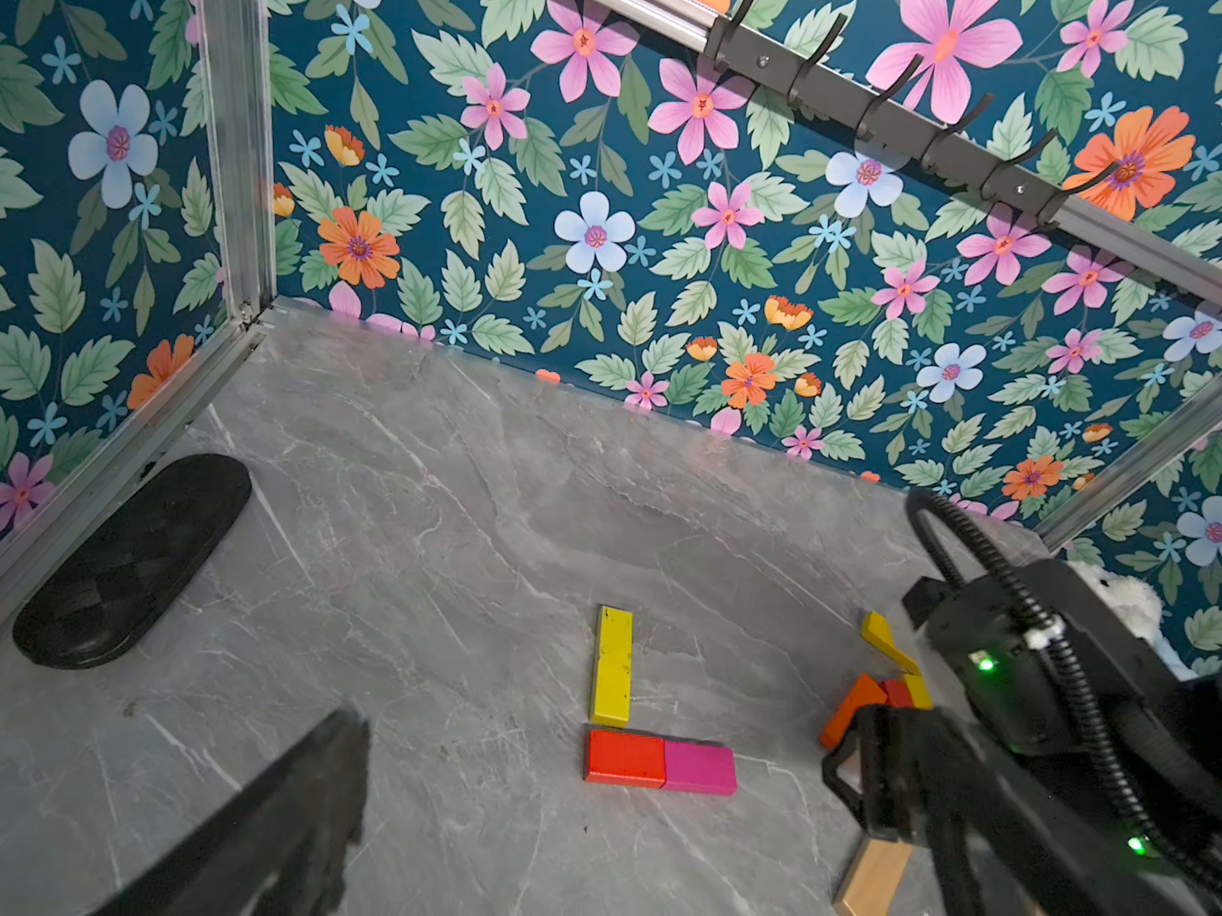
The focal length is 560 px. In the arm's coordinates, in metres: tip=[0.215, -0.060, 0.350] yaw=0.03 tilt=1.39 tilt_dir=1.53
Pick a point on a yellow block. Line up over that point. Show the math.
Yellow block: pixel (614, 659)
Spot straight below the gripper: below the picture
Error right in the picture ~ 0.095 m
Error up in the picture ~ 0.208 m
Picture right, in the arm's axes = (cos(yaw), sin(yaw)) = (cos(0.03), sin(0.03)) = (1.000, 0.030)
Picture up, in the arm's axes = (-sin(yaw), cos(yaw)) = (-0.030, 1.000)
Move = error right * picture right + error up * picture up = 0.095 * (1.000, 0.030) + 0.208 * (-0.030, 1.000) = (0.089, 0.211) m
New position = tip + move = (0.215, -0.060) + (0.089, 0.211) = (0.304, 0.151) m
Distance to move = sqrt(0.089**2 + 0.211**2) = 0.229 m
Lined up before the move (within 0.02 m)? 0.229 >= 0.02, so no
